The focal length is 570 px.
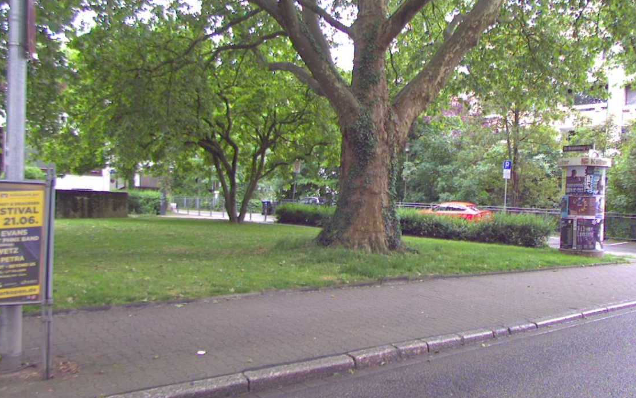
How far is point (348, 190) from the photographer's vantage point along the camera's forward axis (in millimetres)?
12319

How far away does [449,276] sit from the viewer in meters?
10.8

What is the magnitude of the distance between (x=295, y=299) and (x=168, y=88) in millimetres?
12230

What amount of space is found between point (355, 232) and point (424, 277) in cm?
213

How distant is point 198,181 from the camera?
175ft

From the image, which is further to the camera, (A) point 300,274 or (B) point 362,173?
(B) point 362,173

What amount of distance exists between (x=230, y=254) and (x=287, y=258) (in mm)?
1381

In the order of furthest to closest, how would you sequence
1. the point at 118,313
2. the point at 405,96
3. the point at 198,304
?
the point at 405,96
the point at 198,304
the point at 118,313

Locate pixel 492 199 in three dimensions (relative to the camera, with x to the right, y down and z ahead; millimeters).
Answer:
(10854, 18, 34706)

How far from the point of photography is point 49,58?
687 cm

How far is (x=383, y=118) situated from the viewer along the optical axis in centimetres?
1235

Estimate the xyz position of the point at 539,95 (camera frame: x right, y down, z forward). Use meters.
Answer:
(9.05, -4.04, 22.80)

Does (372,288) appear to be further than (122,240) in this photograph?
No

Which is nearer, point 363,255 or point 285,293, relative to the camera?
point 285,293

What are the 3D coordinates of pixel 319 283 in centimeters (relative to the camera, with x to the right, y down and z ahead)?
(3, 131, 910)

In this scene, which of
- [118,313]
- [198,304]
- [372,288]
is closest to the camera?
[118,313]

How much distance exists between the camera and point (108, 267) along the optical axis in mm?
9672

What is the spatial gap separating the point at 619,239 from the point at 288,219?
1596 cm

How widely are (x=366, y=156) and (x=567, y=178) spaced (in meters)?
7.49

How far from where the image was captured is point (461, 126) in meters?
36.4

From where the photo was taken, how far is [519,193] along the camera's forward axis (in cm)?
3187

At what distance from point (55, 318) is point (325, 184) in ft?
24.6

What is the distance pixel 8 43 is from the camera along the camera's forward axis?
476 centimetres
